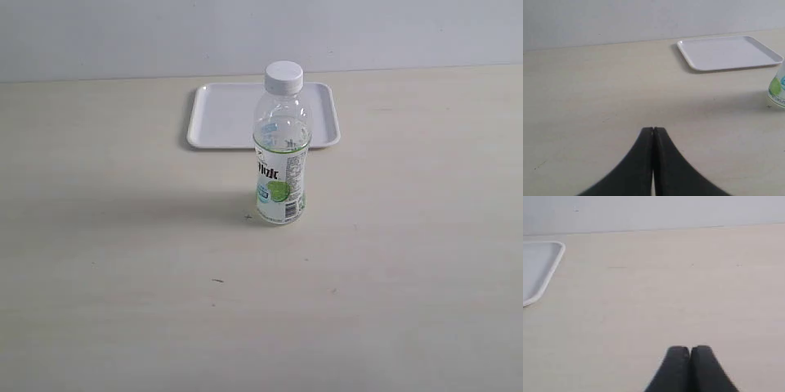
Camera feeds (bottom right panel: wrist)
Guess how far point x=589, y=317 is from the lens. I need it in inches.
It's roughly 18.7in from the lens.
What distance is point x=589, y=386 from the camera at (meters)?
The camera is 0.383m from point x=589, y=386.
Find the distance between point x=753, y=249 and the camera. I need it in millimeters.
611mm from the camera.
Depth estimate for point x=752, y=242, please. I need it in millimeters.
Looks like 633mm.
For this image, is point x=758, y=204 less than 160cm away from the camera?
Yes.
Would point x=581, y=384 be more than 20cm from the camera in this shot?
Yes.
